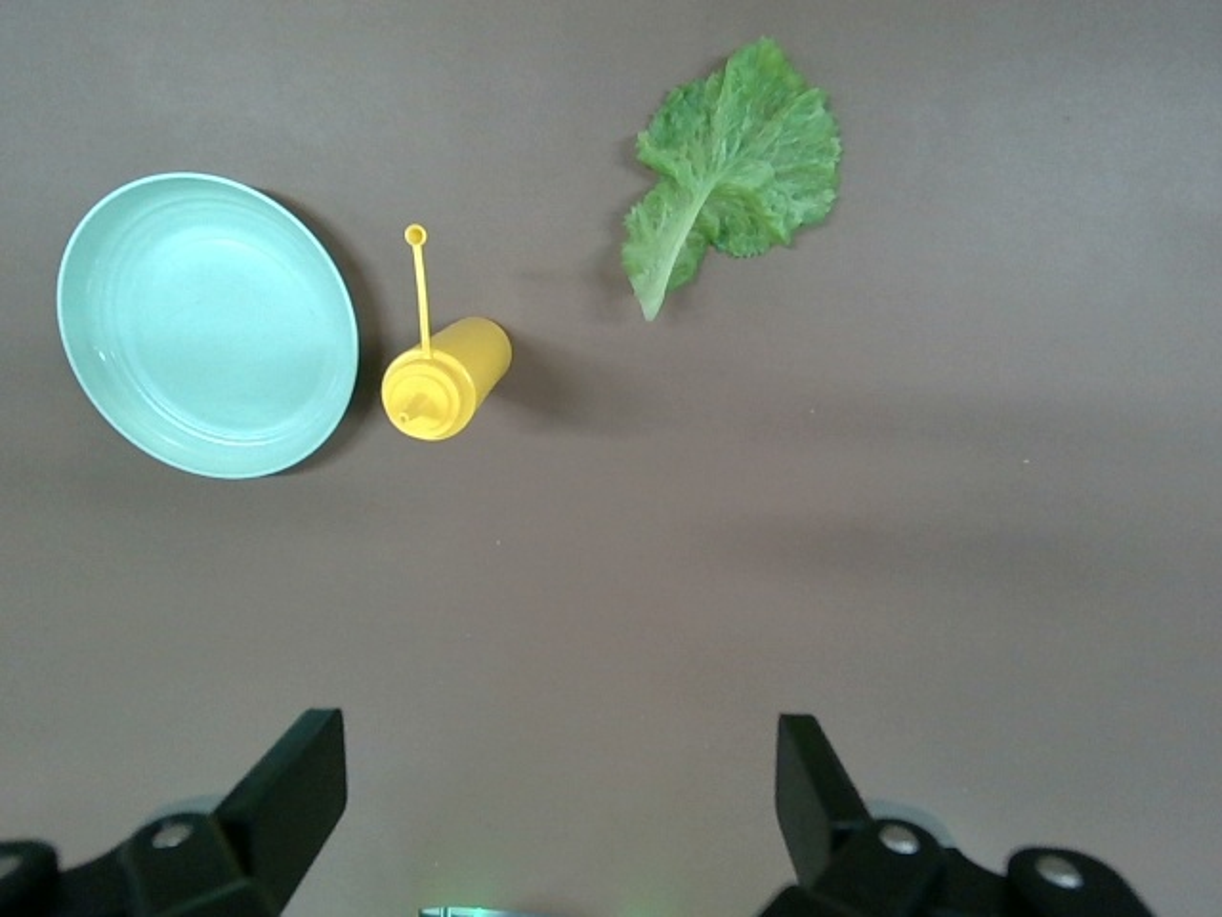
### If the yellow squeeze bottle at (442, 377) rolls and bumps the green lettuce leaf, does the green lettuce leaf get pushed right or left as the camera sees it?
right

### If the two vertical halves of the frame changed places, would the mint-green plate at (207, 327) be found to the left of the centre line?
no

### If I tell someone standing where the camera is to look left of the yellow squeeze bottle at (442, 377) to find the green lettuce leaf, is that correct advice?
no

